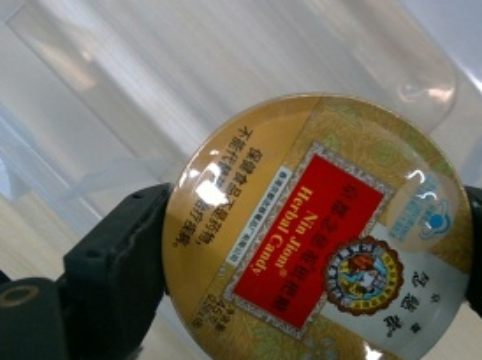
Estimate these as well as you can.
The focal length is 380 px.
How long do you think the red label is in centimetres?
3cm

